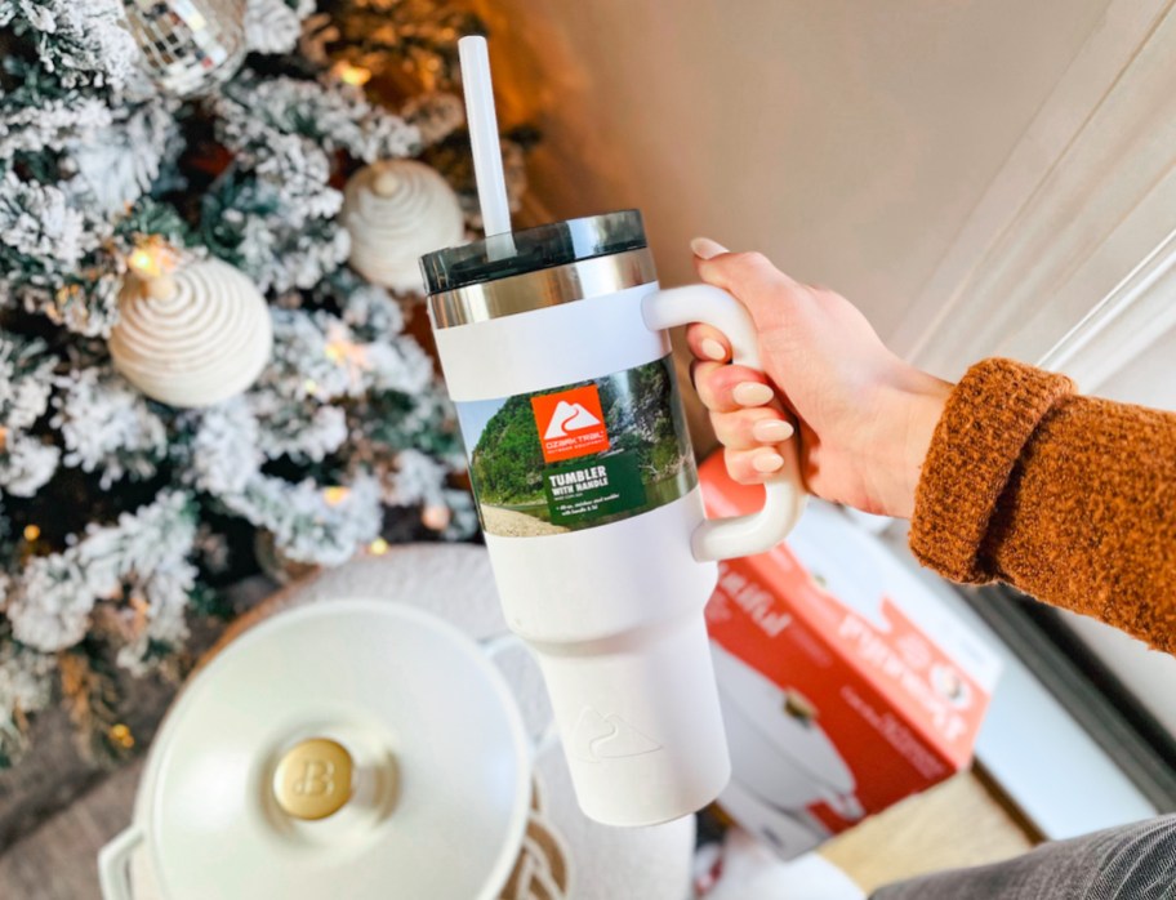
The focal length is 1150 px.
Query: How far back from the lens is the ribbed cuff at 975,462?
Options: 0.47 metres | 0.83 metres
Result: 0.47 metres
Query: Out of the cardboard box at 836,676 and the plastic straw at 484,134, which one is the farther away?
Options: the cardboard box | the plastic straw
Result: the cardboard box
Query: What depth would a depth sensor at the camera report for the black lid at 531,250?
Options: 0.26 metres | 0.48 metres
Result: 0.48 metres
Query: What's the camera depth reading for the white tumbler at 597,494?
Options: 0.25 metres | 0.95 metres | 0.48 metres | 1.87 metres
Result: 0.48 metres
